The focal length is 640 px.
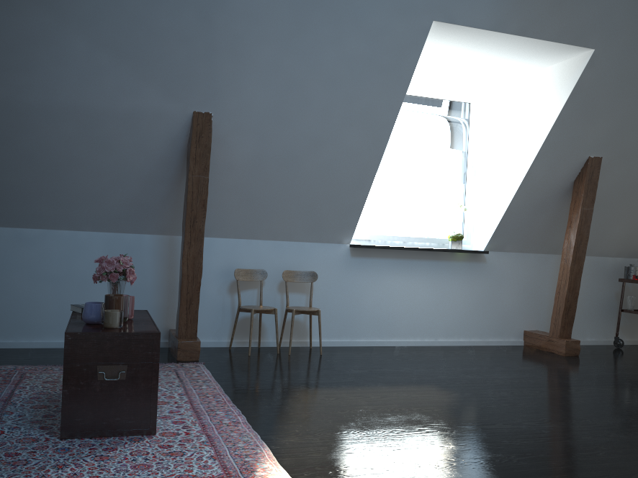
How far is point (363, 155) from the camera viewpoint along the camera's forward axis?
208 inches

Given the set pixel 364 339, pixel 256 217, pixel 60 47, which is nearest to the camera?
pixel 60 47

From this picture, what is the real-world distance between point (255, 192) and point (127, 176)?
3.37 ft

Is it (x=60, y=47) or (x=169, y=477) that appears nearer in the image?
(x=169, y=477)

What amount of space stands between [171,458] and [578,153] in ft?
15.2

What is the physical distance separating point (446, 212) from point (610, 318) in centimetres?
1592

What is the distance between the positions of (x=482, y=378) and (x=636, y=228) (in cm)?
308

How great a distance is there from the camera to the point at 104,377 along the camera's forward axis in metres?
2.91

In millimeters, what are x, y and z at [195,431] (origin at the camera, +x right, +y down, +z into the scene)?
(-602, 939, 3094)

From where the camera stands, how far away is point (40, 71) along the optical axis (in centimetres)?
425

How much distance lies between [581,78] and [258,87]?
2651 mm

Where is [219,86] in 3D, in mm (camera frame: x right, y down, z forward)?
(-715, -1097, 4598)

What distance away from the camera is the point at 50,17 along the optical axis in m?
4.04

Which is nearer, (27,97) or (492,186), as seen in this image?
(27,97)

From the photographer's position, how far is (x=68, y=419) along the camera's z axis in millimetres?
2881

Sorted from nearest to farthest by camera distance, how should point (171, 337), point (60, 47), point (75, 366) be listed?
point (75, 366)
point (60, 47)
point (171, 337)

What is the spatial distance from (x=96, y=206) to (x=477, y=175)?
12.3 feet

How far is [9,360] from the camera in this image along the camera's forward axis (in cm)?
455

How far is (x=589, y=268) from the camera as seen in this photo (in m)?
6.83

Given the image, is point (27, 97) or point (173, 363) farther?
point (173, 363)

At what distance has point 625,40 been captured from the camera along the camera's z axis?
201 inches

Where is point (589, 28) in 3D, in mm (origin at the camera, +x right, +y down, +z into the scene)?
(2077, -1618, 4948)

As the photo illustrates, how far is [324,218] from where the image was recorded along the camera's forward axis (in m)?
5.66
